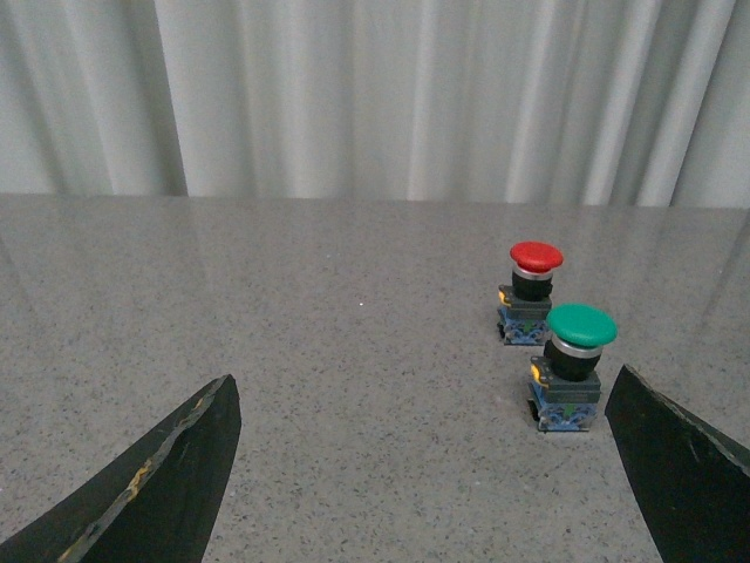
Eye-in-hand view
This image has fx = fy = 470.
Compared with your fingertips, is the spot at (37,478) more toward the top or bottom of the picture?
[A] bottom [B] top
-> [A] bottom
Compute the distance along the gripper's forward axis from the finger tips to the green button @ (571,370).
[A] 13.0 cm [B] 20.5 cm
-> [A] 13.0 cm
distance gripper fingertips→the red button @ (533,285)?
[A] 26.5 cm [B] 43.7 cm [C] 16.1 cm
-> [A] 26.5 cm
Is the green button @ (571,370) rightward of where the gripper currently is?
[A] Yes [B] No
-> [A] Yes
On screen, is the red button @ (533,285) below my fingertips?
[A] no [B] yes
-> [A] no
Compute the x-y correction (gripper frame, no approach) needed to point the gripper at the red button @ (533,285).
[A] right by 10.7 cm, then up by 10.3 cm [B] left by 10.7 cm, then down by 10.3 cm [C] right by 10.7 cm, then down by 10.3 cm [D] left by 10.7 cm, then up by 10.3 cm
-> [C] right by 10.7 cm, then down by 10.3 cm
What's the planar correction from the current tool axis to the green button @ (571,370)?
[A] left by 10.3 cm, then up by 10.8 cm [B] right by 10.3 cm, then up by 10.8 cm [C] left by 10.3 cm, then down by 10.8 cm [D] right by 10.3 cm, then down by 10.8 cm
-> [D] right by 10.3 cm, then down by 10.8 cm
